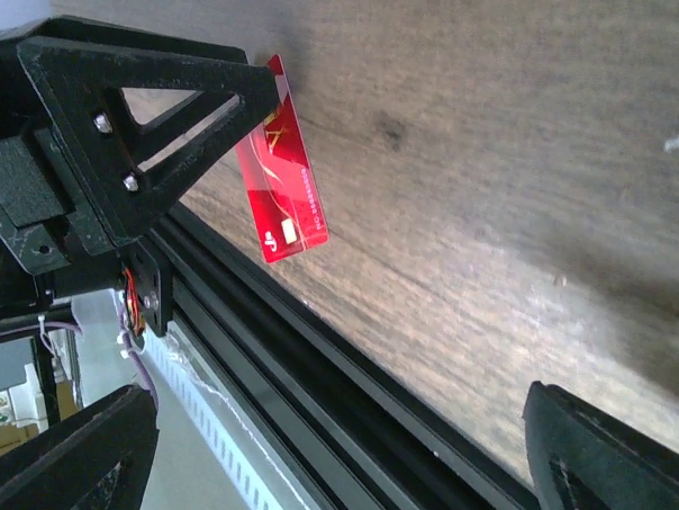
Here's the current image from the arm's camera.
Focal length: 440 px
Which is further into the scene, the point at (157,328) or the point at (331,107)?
the point at (157,328)
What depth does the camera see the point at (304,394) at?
8.5 inches
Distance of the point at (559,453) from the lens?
3.2 inches
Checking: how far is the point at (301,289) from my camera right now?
8.1 inches
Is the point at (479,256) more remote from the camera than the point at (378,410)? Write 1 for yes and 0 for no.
0
